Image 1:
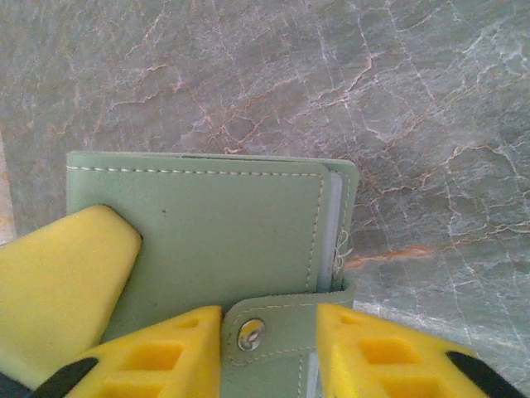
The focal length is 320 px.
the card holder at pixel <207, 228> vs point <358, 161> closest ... the card holder at pixel <207, 228>
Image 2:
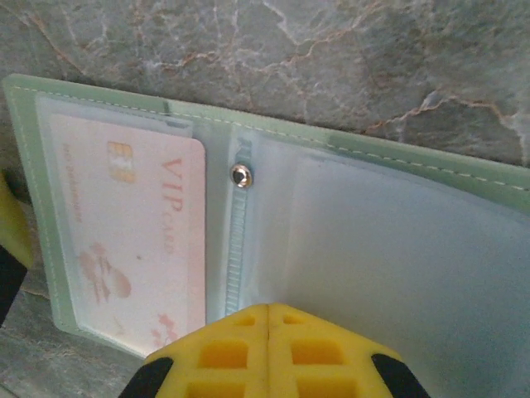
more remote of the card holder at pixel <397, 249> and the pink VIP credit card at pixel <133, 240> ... the pink VIP credit card
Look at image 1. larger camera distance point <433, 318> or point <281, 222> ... point <433, 318>
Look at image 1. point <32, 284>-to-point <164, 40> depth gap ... 0.173 m
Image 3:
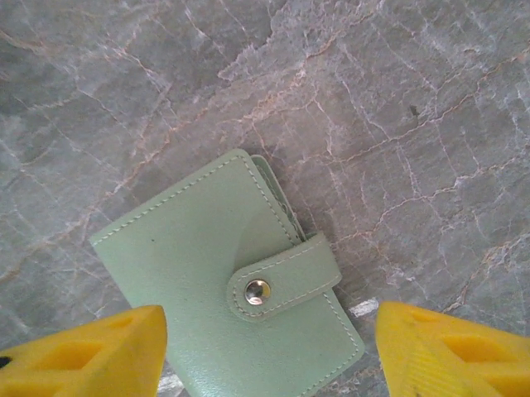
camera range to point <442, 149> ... 0.149 m
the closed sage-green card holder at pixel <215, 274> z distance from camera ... 0.129 m
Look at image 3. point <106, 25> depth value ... 0.136 m
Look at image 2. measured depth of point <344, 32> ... 0.067 m
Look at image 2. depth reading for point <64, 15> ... 0.094 m
